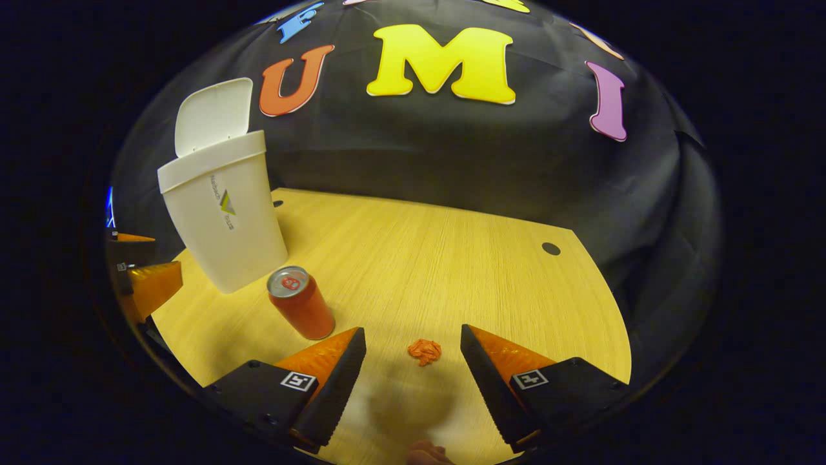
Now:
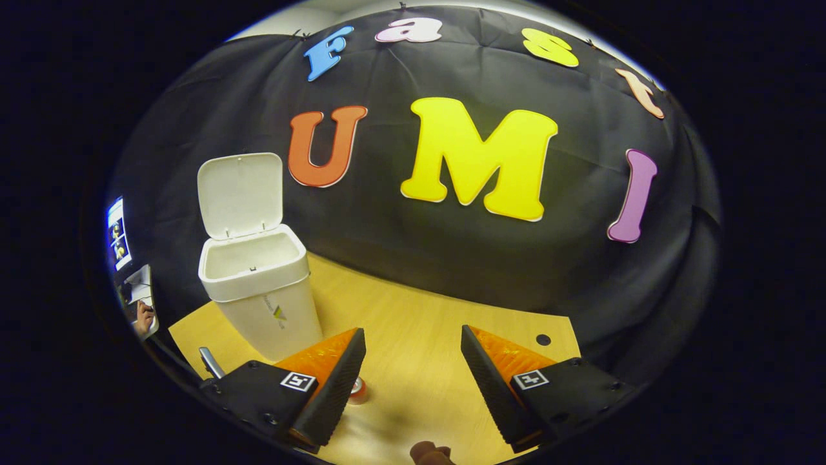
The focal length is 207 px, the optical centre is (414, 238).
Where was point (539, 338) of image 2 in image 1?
[546, 246]
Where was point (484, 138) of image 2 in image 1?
[443, 44]
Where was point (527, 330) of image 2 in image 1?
[529, 238]
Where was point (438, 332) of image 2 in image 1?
[422, 235]
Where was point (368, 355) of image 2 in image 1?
[337, 264]
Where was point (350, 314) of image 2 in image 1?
[321, 228]
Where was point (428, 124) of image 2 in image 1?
[389, 42]
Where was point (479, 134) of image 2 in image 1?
[438, 42]
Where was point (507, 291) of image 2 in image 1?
[496, 191]
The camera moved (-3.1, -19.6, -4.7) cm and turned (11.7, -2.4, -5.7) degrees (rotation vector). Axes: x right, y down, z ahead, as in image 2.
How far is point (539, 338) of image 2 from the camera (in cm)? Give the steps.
In image 1: (546, 246)
Lens distortion: too large to triangulate
Estimated depth ≈ 46.8 cm
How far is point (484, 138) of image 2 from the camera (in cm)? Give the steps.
In image 1: (443, 44)
Lens distortion: too large to triangulate
Estimated depth ≈ 41.5 cm
